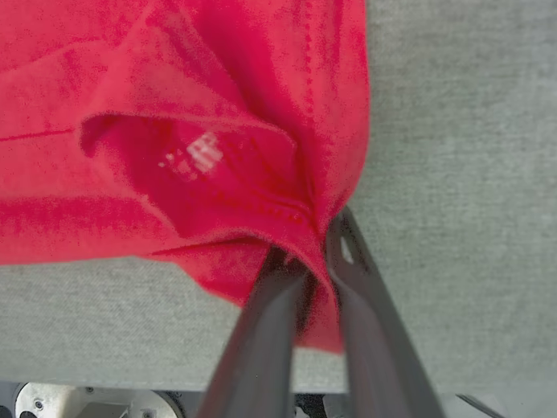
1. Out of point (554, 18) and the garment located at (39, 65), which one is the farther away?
That would be the garment located at (39, 65).
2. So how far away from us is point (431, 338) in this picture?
I'd estimate 12.0 centimetres.
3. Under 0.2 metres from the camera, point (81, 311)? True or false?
true
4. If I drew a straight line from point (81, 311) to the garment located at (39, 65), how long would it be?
I'd say 8.0 centimetres.
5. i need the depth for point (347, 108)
9.6 centimetres.
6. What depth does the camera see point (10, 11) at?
Depth: 10.8 centimetres.
